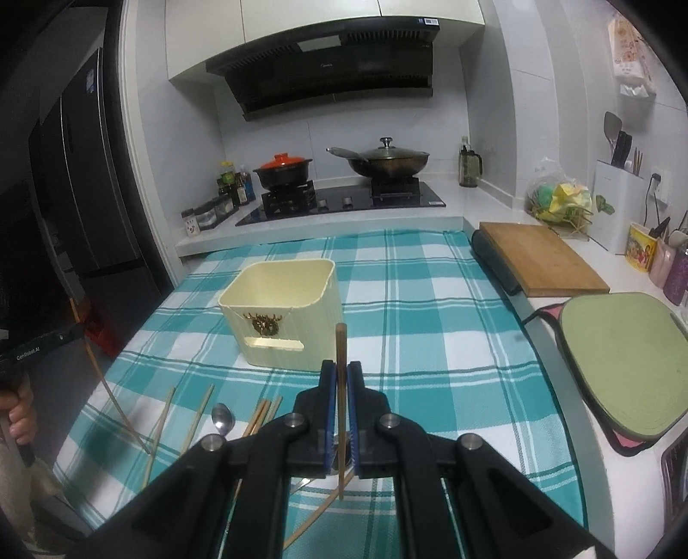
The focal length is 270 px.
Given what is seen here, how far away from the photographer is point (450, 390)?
0.321 metres

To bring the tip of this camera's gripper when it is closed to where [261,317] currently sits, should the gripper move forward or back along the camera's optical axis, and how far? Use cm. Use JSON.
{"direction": "forward", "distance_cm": 20.6}

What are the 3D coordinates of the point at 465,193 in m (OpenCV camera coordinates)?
(0.502, -0.413, 0.907)

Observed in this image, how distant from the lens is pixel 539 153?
588 millimetres

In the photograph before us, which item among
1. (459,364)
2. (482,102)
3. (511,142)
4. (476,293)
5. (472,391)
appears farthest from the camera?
(482,102)

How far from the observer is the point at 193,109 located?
85.3 centimetres

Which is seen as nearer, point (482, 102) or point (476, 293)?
point (476, 293)

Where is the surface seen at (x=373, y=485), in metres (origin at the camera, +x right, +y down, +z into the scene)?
(0.037, 0.205, 0.234)

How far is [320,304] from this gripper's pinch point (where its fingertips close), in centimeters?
20.6

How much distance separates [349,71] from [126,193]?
0.995m

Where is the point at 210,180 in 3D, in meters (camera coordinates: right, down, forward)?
(-0.618, -0.564, 1.074)

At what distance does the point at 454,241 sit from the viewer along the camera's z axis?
685 mm

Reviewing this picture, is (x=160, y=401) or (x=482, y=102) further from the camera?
(x=482, y=102)

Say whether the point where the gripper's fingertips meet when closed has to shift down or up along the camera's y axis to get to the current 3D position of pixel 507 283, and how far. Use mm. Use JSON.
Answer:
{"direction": "up", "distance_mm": 63}

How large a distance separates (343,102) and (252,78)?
0.440 meters

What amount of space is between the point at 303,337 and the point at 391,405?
14.7 cm

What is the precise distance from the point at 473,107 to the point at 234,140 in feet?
3.900

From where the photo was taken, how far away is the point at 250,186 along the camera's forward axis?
123.5 centimetres

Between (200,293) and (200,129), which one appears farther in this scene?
(200,129)

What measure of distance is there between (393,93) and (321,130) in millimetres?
394

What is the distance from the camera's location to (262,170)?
36.34 inches

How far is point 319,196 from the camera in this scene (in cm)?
105.9

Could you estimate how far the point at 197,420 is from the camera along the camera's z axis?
322mm

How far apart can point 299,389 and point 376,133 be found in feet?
3.840

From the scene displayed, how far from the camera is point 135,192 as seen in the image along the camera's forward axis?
67.5cm

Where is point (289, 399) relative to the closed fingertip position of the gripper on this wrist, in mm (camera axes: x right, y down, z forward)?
(-71, 107, 220)

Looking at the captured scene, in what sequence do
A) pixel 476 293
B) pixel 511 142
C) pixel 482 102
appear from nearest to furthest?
pixel 476 293
pixel 511 142
pixel 482 102
